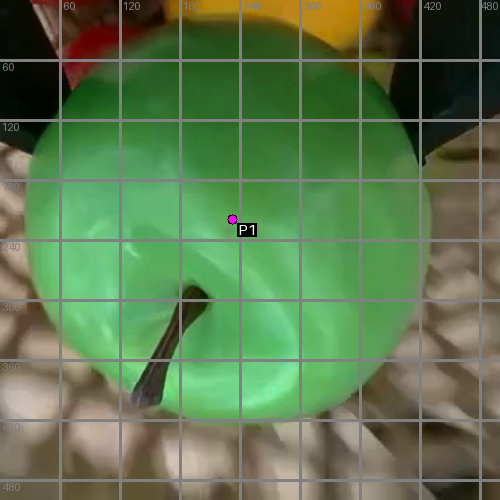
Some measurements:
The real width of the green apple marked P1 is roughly 7.0 cm.
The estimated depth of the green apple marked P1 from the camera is 6.9 cm.
